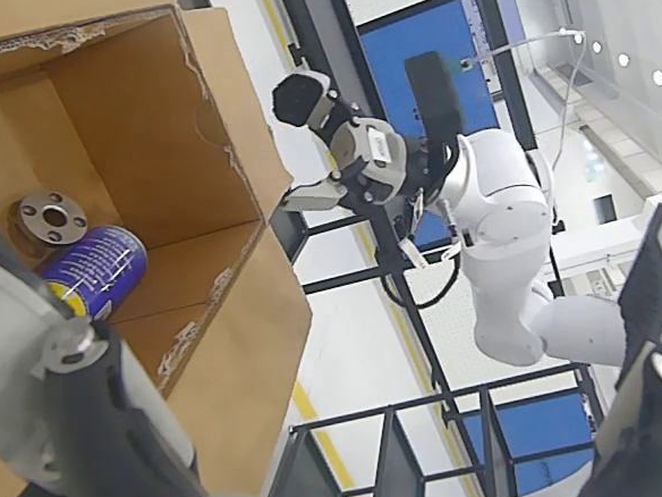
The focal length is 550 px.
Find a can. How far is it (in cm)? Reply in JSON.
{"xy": [102, 267], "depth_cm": 45.1}
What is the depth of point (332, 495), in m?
1.986
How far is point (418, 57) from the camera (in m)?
0.421
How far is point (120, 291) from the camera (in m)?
0.463
